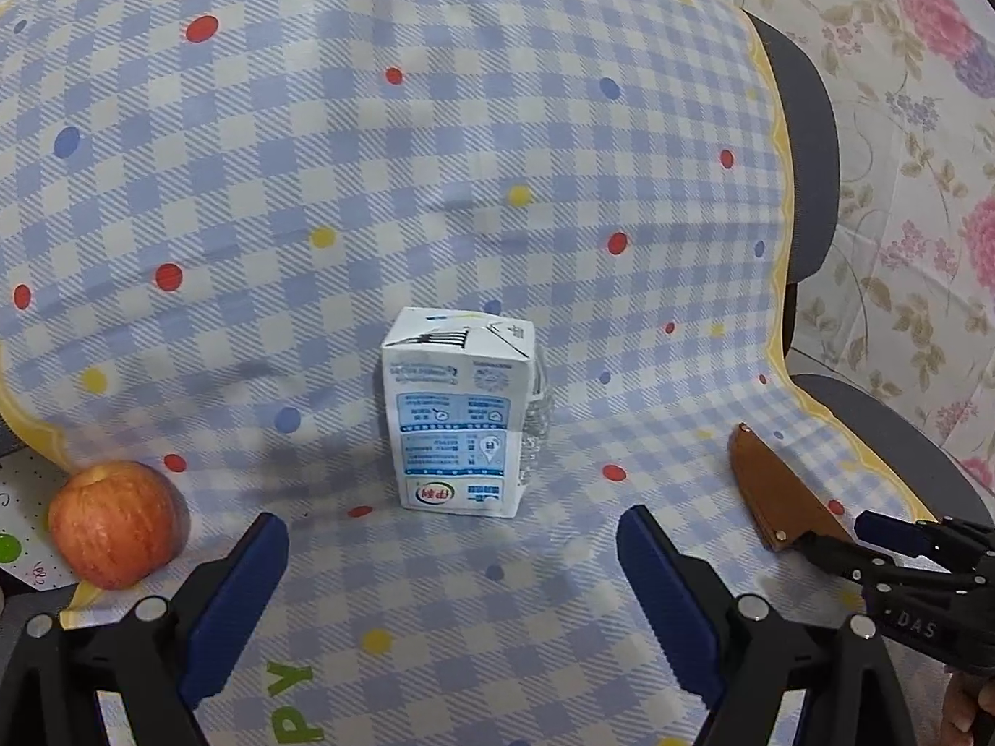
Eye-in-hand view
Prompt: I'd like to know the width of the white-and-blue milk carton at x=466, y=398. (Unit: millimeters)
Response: approx. 77 mm

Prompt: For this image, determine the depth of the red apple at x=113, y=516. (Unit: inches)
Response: approx. 6.9 in

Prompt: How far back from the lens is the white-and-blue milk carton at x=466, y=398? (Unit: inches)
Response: approx. 8.0 in

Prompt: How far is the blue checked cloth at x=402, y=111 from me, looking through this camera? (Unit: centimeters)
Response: approx. 18.0 cm

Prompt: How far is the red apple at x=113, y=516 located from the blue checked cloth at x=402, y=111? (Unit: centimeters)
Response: approx. 24.9 cm

